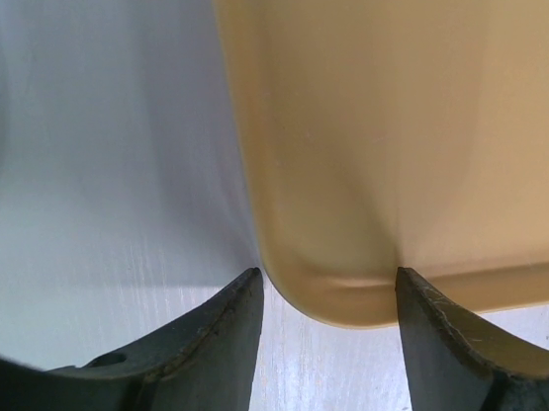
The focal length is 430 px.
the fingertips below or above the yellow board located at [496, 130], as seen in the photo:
Below
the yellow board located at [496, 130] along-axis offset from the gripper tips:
28 mm
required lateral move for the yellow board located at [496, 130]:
Right
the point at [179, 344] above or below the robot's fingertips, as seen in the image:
Below
